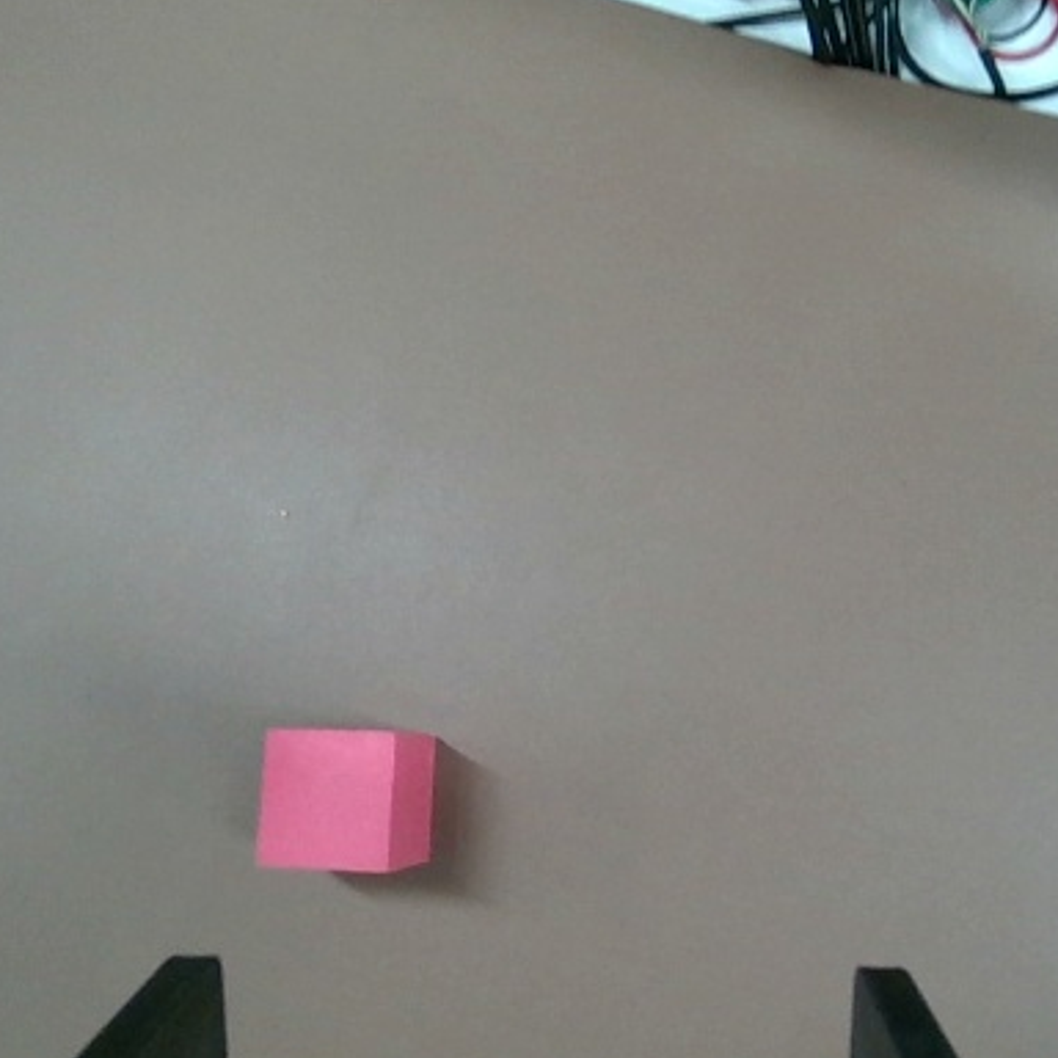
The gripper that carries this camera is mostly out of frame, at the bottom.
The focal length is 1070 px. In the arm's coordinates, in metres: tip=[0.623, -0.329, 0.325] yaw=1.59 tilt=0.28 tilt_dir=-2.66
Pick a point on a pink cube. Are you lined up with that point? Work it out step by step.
Pink cube: at (343, 789)
Where the gripper would land: (681, 873)
Error right in the picture ≈ -0.138 m
Error up in the picture ≈ 0.040 m
Picture right, in the arm's axes = (cos(yaw), sin(yaw)) = (cos(1.59), sin(1.59)) = (-0.019, 1.000)
Picture up, in the arm's axes = (-sin(yaw), cos(yaw)) = (-1.000, -0.019)
Move = error right * picture right + error up * picture up = -0.138 * (-0.019, 1.000) + 0.040 * (-1.000, -0.019) = (-0.037, -0.139) m
Target = tip + move = (0.623, -0.329) + (-0.037, -0.139) = (0.586, -0.468) m
Distance to move = sqrt((-0.037)^2 + (-0.139)^2) = 0.144 m
Lined up (within 0.02 m)? 0.144 >= 0.02, so no
